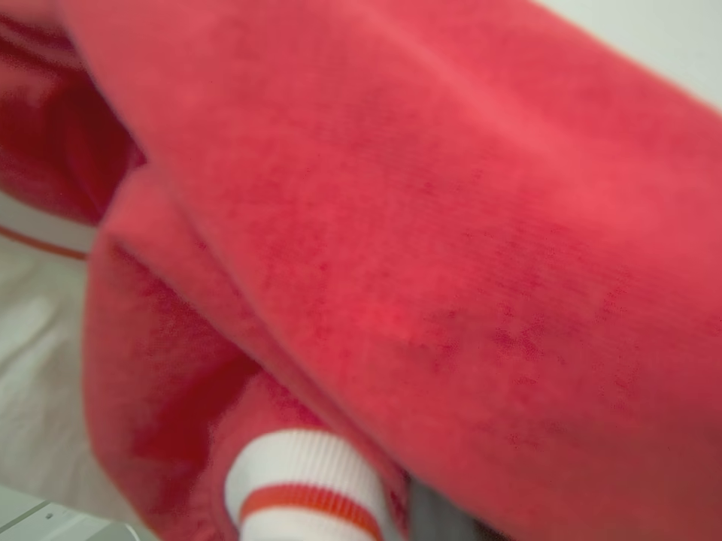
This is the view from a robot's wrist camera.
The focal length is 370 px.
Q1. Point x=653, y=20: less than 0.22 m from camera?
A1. No

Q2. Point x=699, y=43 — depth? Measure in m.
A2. 0.402 m

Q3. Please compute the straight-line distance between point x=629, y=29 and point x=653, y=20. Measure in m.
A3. 0.027 m

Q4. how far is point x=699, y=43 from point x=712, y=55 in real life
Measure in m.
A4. 0.022 m

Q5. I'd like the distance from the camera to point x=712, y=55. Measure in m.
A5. 0.395 m

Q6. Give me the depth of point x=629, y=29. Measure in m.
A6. 0.451 m

